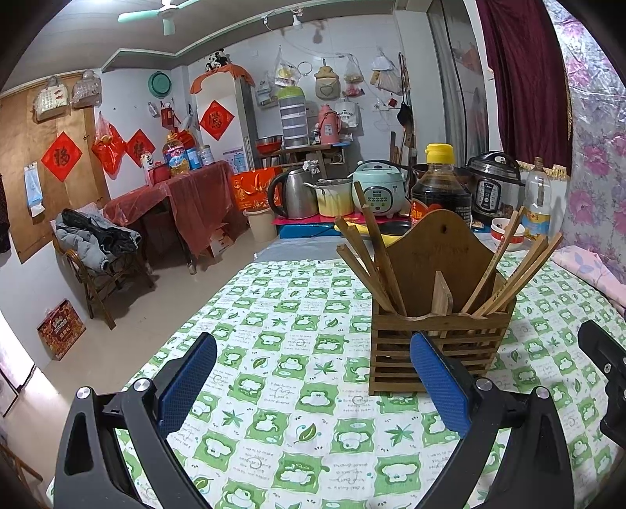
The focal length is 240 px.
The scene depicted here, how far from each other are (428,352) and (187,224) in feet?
5.661

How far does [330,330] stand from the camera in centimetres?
36.8

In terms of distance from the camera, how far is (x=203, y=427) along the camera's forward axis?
21.3 centimetres

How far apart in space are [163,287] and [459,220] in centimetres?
197.9

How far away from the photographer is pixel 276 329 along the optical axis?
0.382 m

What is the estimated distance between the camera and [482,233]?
68.5cm

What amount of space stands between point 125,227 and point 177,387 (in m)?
1.964

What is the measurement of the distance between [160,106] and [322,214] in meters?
2.617

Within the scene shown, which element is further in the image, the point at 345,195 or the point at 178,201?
the point at 178,201

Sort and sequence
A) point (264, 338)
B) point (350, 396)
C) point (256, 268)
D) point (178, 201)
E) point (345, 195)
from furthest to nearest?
point (178, 201) > point (345, 195) > point (256, 268) > point (264, 338) > point (350, 396)

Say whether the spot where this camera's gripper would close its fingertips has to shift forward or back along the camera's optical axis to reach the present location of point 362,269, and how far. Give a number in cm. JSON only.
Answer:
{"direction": "forward", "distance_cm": 4.0}

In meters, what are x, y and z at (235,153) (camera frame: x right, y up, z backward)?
(-0.793, 1.140, -2.140)

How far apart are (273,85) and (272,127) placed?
476 mm

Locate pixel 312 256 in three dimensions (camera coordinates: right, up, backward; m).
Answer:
(-0.006, 0.029, -0.672)

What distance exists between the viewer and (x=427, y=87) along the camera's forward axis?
60.86 inches

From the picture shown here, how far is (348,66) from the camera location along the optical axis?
1.739 m

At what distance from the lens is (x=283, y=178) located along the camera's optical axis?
993 millimetres

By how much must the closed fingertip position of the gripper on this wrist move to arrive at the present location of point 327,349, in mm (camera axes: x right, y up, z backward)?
(19, -83, -200)

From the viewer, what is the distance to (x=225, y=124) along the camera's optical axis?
199.1cm

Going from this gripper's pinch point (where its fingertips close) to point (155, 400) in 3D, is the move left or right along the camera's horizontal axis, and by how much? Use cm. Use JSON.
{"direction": "left", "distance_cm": 5.3}

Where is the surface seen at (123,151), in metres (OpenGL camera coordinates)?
(-1.893, 1.141, -1.617)

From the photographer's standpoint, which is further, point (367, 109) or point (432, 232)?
point (367, 109)

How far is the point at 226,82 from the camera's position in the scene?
1.737 m

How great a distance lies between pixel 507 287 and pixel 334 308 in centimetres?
29.6

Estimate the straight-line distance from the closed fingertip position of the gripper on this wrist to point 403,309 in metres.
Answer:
0.120

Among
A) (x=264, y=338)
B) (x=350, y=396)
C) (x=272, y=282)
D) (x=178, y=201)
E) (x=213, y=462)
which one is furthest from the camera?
(x=178, y=201)

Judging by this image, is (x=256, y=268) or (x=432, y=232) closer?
(x=432, y=232)
